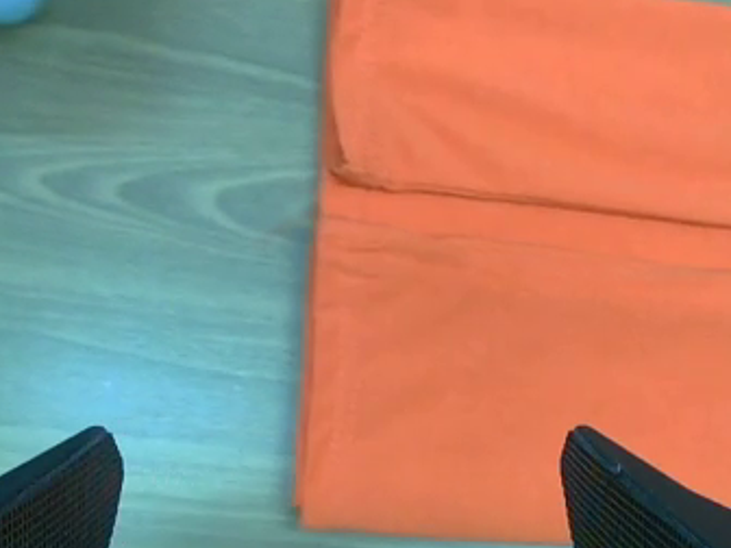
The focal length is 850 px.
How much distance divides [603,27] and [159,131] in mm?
188

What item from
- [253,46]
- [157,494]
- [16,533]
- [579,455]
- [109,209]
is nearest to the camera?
[16,533]

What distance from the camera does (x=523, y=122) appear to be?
347 mm

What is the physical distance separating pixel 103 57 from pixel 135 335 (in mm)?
108

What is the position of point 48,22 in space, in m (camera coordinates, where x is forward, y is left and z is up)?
(0.331, 0.120, 0.095)

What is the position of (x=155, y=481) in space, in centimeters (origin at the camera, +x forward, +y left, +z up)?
(29.6, 7.4, -7.3)

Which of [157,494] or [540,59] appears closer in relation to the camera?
[157,494]

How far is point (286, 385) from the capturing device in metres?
0.31

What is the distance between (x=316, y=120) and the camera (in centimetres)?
33.7

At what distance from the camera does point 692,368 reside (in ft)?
1.10

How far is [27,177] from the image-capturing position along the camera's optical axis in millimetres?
315

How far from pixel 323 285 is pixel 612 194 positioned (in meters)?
0.12

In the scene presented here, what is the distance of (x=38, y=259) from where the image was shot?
0.31 meters

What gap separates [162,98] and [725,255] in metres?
0.23

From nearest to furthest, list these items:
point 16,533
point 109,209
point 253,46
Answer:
1. point 16,533
2. point 109,209
3. point 253,46

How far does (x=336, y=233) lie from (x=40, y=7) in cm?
14.1

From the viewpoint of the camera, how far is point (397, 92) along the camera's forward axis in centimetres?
34.1

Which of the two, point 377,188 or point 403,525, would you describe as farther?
point 377,188

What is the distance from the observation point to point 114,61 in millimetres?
331

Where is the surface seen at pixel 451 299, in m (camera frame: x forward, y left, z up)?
(0.325, -0.033, -0.010)

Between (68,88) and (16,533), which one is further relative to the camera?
(68,88)

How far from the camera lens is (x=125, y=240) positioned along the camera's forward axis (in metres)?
0.32

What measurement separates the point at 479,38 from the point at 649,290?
0.12m
